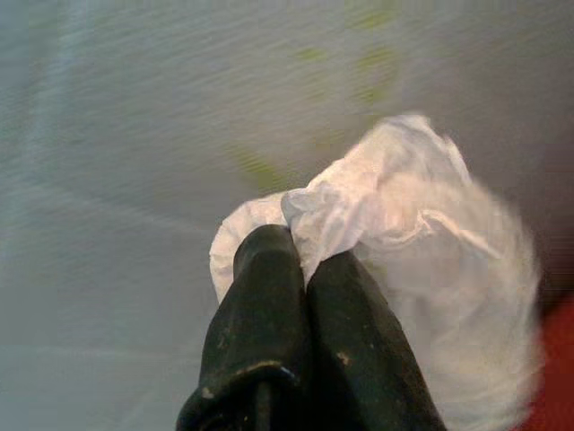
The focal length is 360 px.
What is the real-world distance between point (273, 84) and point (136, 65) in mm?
38

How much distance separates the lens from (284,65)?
0.106m

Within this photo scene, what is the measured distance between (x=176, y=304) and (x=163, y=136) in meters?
0.096

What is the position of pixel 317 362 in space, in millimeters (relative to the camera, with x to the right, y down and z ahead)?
(5, 24, 58)

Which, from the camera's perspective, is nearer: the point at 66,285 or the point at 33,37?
the point at 33,37

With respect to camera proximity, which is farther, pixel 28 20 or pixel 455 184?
pixel 455 184

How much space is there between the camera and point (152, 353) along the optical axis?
0.672ft

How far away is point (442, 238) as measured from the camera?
10.0 centimetres

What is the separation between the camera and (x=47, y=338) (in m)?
0.171

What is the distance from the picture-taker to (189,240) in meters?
0.147

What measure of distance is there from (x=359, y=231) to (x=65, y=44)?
0.085m

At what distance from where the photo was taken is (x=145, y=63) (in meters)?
0.096

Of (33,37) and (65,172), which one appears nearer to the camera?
(33,37)

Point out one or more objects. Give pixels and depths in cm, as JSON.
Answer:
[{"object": "crumpled white tissue", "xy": [403, 242], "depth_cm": 9.7}]

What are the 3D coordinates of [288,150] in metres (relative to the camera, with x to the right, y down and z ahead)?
(0.002, -0.020, 0.120)

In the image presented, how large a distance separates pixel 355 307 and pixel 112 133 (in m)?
0.088

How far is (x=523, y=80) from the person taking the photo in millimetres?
126

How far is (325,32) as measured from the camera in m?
0.102
